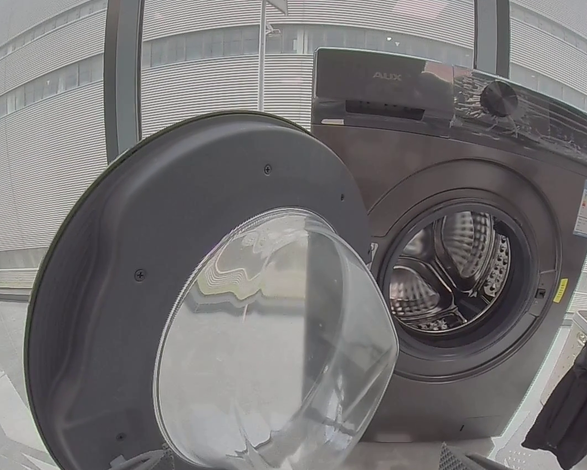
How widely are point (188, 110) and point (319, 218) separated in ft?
3.667

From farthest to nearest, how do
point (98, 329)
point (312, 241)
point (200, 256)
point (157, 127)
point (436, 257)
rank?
point (157, 127) → point (436, 257) → point (312, 241) → point (200, 256) → point (98, 329)

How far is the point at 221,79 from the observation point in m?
1.149

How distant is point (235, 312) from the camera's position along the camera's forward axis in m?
0.225

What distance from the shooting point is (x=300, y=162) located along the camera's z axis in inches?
10.51

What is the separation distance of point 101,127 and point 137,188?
134.3cm

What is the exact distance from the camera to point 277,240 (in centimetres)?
25.6

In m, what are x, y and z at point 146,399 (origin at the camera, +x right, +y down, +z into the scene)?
(-0.109, 0.114, 0.171)

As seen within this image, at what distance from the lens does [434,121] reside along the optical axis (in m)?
0.419

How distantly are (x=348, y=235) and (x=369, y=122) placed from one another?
0.628 ft

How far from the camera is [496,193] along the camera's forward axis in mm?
446

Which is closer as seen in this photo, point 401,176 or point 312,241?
point 312,241

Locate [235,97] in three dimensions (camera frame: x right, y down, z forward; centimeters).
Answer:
(-23.6, -57.1, 116.5)

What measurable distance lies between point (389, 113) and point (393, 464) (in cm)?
75.6

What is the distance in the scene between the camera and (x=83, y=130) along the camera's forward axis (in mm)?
1179

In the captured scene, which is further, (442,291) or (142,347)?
(442,291)

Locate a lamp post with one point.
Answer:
[263, 51]

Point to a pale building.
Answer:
(214, 36)

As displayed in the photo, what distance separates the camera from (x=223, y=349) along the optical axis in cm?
21.9
